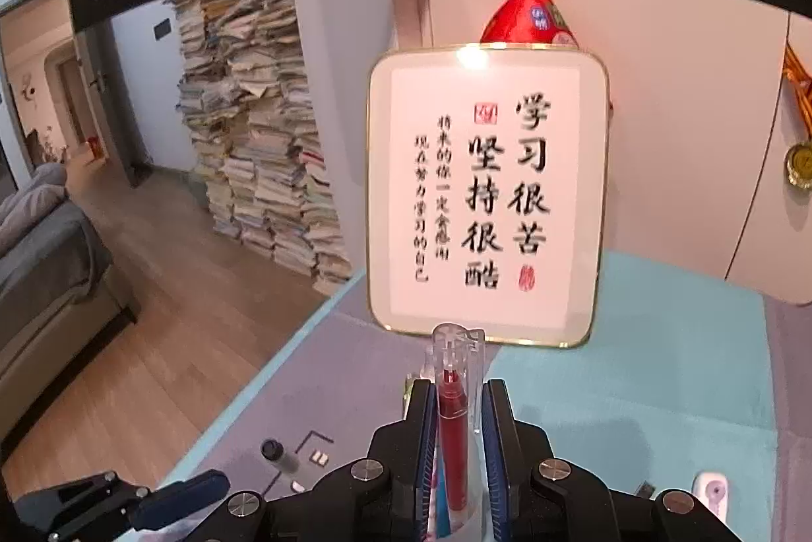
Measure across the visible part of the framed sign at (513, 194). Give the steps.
Actual size: about 18.9 cm
Edge pixels: (367, 190), (604, 198)
Apparent size = sqrt((604 - 367)^2 + (198 - 190)^2) = 237 px
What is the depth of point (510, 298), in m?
0.325
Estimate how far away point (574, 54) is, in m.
0.264
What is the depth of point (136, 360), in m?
1.007
